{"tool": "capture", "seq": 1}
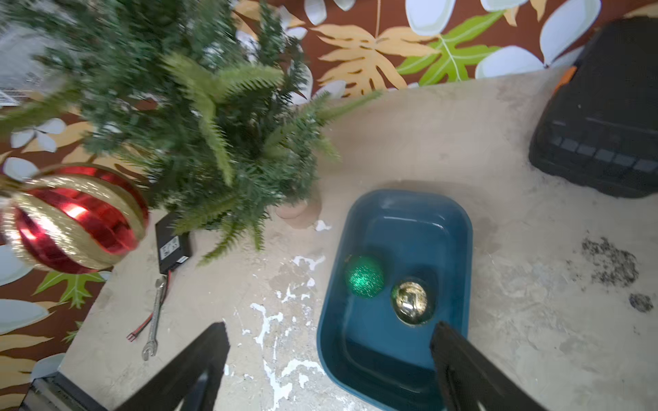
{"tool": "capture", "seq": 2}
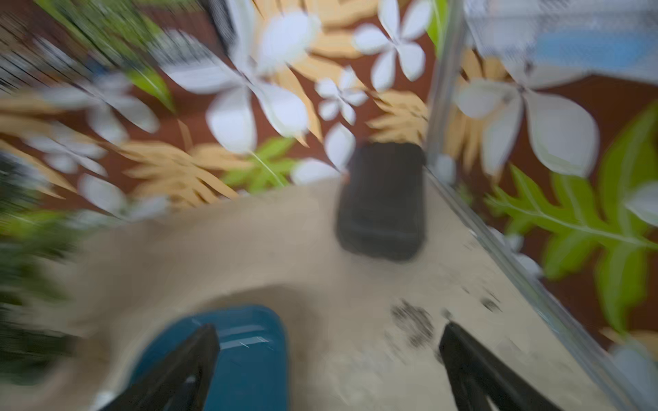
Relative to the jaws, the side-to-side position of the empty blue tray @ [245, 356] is 10.6 cm left.
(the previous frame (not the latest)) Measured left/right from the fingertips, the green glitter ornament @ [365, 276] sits 5.0 cm right.
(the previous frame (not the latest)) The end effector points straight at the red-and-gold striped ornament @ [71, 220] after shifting 16.2 cm left and 1.6 cm up.
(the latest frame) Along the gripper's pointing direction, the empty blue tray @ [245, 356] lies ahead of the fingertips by 11.8 cm.
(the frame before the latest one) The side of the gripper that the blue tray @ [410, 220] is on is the right.
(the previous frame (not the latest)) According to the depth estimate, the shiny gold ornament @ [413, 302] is 28.7 cm from the camera.
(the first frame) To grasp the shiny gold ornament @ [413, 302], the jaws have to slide right.
